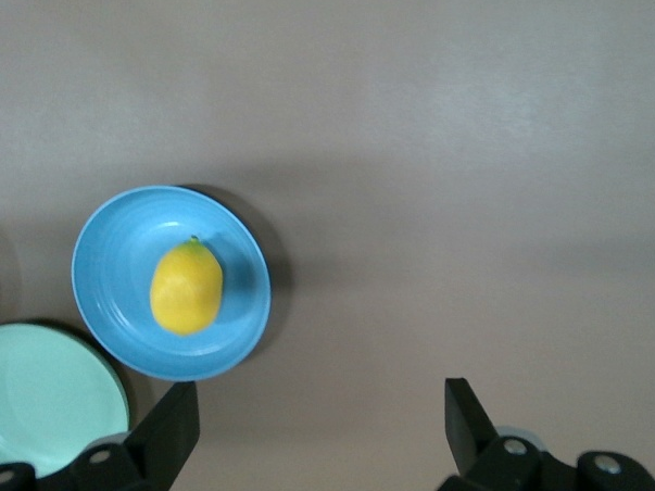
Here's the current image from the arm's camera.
Up or down, and how much, to bring the fingers in line with the blue plate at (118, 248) in the wrist camera picture? (in millimetres)
Answer:
up: 15mm
In the left-right direction, how far is the lemon from the fingers? (in millimetres)
Answer:
left: 128mm
So is the blue plate left of the fingers, or right of them?
Answer:
left
